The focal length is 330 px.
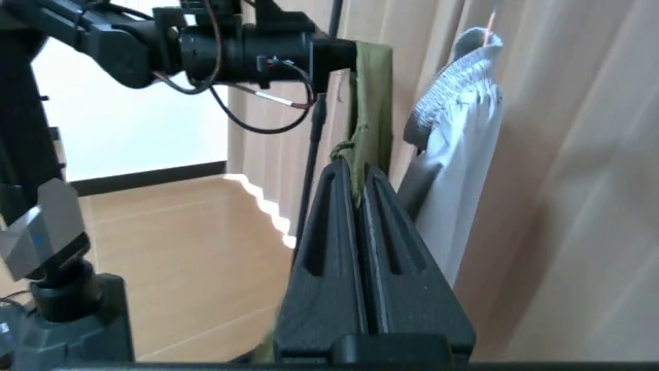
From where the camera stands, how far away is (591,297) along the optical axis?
1.964ft

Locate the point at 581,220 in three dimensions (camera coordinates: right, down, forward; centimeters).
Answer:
(43.9, 6.1, 57.5)

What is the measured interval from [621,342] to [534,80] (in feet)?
1.586

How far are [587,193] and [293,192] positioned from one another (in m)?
0.932

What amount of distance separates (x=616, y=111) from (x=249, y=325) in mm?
1092

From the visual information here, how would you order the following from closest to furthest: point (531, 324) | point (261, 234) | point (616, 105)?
point (616, 105), point (531, 324), point (261, 234)

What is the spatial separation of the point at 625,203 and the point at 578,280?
0.169 metres

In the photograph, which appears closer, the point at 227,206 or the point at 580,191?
the point at 580,191

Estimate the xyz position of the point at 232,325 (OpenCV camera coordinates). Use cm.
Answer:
(-32.0, 46.7, 110.7)

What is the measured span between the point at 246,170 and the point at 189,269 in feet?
1.627

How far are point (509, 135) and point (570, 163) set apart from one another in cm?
11.0

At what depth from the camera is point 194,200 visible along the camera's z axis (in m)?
1.693

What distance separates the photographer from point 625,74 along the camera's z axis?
480 millimetres

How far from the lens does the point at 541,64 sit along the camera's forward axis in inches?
21.61

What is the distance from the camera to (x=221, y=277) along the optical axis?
1275 millimetres

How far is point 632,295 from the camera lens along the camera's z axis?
550 millimetres

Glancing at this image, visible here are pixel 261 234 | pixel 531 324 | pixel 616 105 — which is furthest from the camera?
pixel 261 234

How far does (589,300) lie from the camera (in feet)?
1.979

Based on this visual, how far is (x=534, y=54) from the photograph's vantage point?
21.67 inches

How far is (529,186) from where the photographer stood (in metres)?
0.621

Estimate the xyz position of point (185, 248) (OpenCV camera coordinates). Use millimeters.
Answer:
(-599, 268, 1399)

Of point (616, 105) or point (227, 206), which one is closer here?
point (616, 105)

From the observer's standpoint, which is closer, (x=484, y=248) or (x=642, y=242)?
(x=642, y=242)
